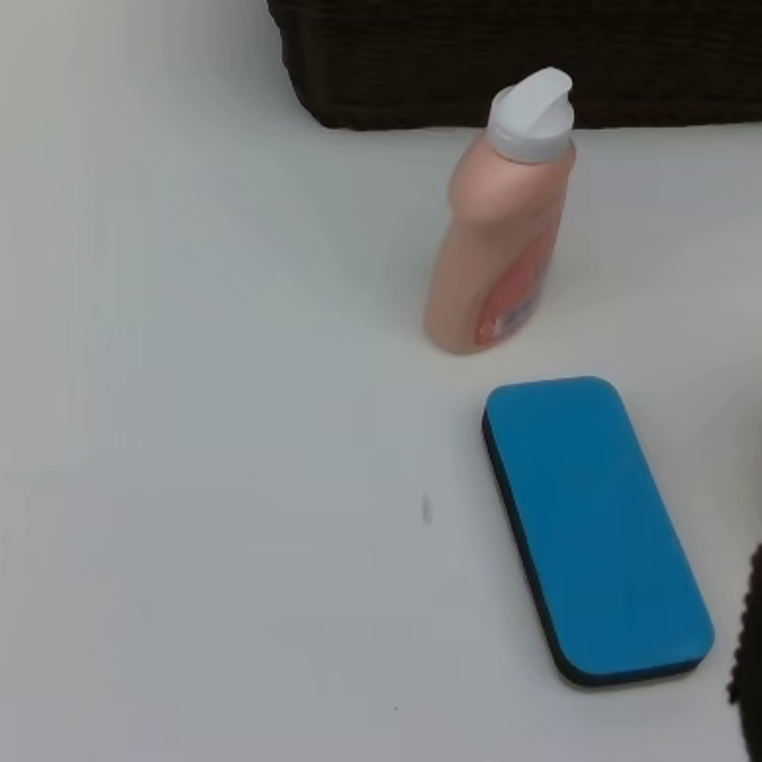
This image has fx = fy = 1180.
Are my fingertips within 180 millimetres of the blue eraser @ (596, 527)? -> No.
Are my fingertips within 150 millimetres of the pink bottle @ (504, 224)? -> No.
